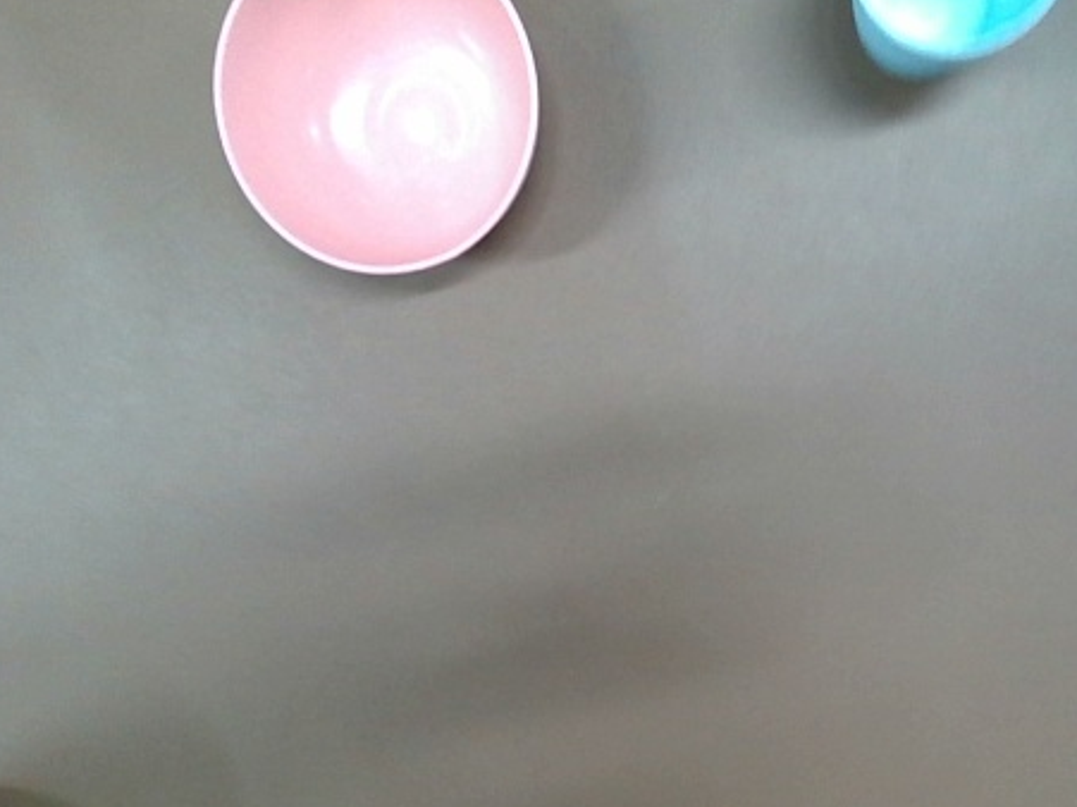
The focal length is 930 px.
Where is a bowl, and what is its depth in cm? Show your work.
Pixel: (378, 84)
Edges: (216, 105), (538, 105)
Size in the image = 538 - 216 = 322 px
Physical size ≈ 13.2 cm
Depth = focal length × physical size / size in the image = 930 × 13.2 / 322 = 38.1 cm
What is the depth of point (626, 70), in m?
0.400
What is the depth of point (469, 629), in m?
0.472
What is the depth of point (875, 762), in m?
0.465
